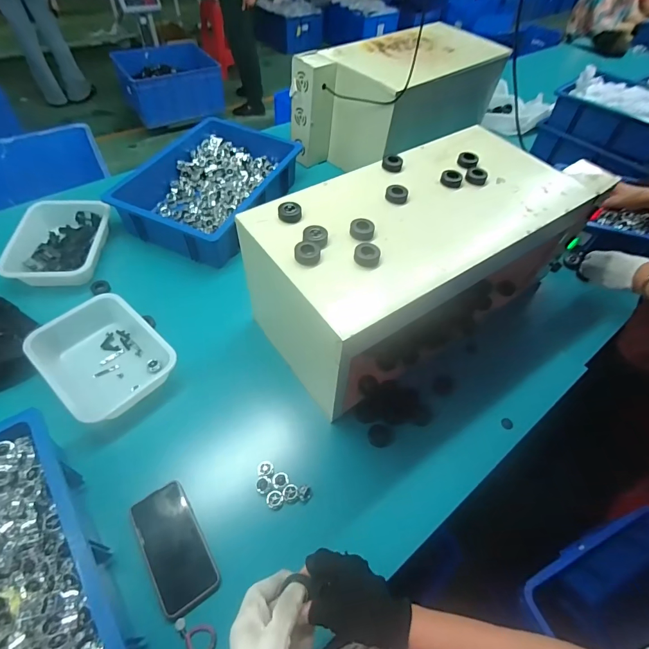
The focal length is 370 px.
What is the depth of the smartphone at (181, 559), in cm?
53.8
